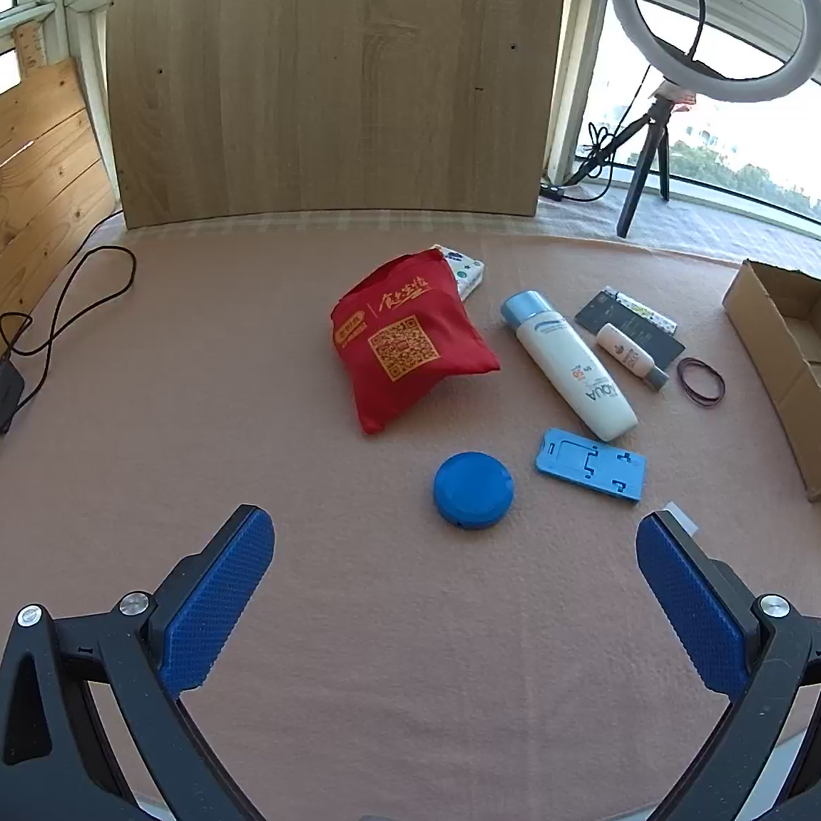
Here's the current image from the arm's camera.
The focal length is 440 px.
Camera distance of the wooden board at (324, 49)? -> 35.7 cm
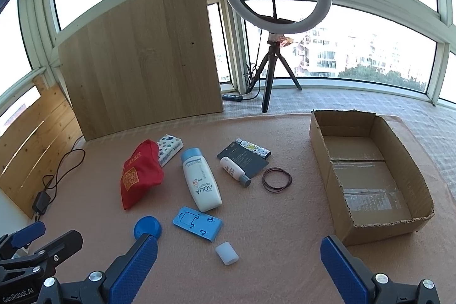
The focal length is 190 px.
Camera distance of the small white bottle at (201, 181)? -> 31.8 cm
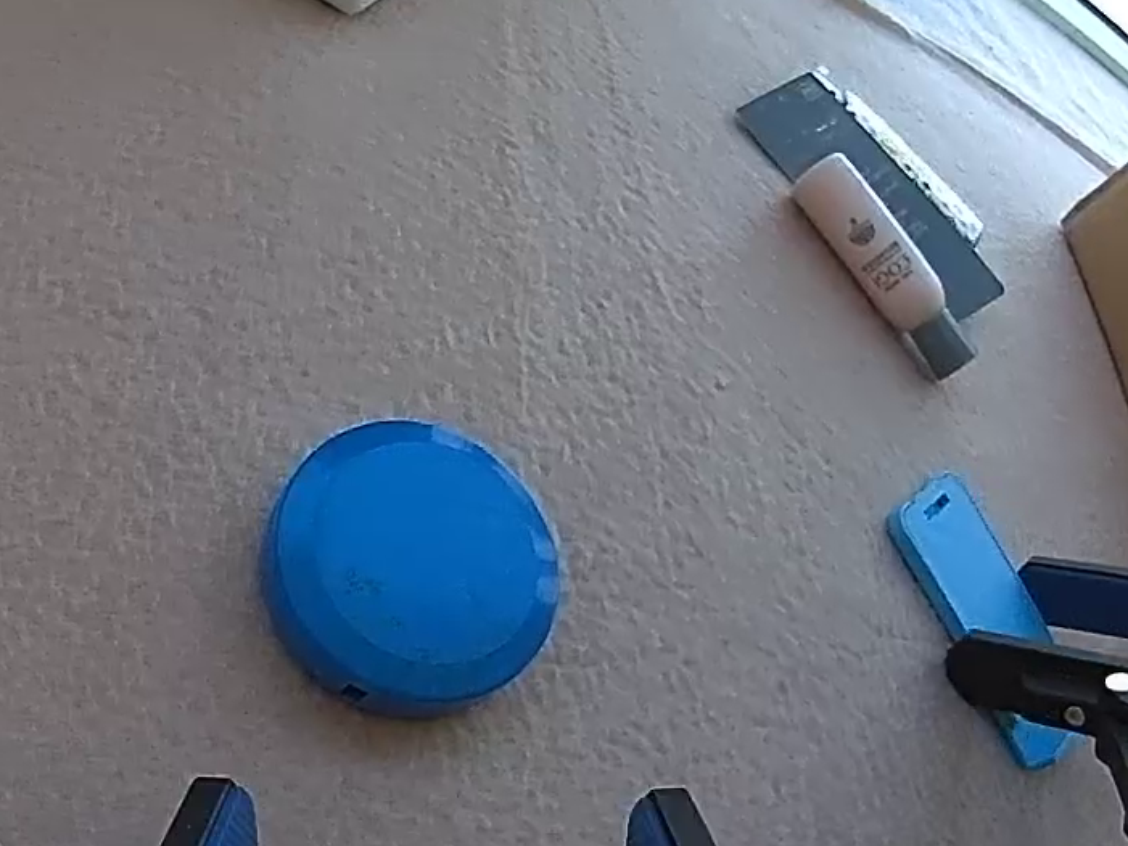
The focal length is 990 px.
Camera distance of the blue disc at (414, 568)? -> 15.8 cm
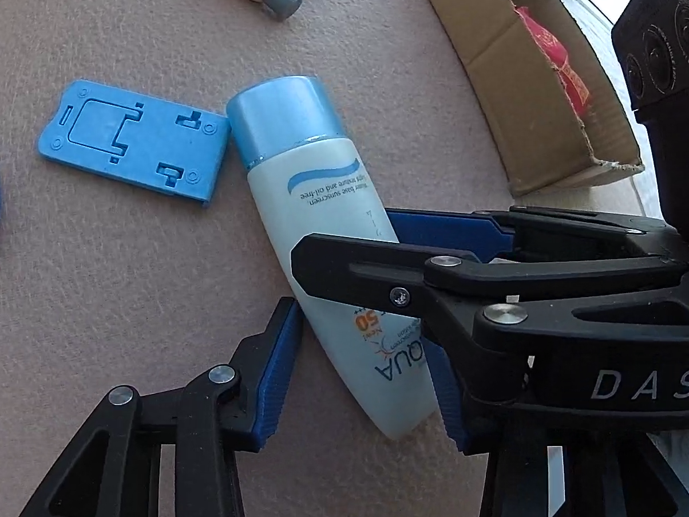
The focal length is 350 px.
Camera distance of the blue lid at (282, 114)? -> 11.7 cm
